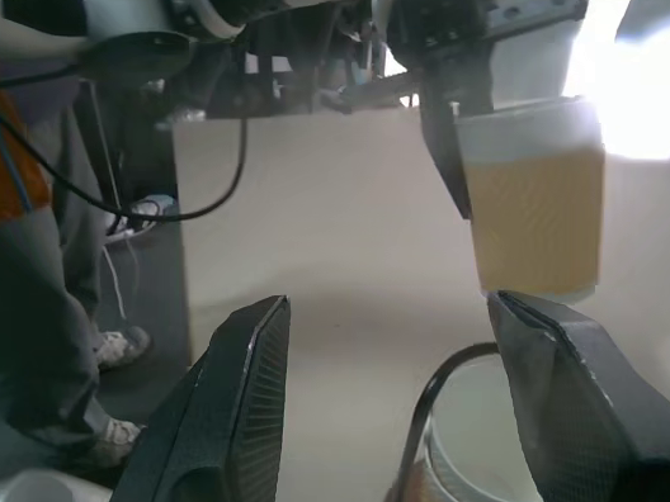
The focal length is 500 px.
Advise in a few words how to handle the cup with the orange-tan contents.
Grip gently and keep it upright.

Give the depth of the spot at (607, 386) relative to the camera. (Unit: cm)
6.4

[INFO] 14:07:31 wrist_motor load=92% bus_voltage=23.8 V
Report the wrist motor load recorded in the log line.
The wrist motor load was 92%.

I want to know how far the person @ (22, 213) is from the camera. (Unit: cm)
69.3

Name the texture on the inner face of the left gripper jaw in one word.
Ridged

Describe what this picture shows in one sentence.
A robot's gripper jaws are over a pale table with a clear round container, while another robotic gripper holds a cup of orange-tan contents and a person stands off to the left.

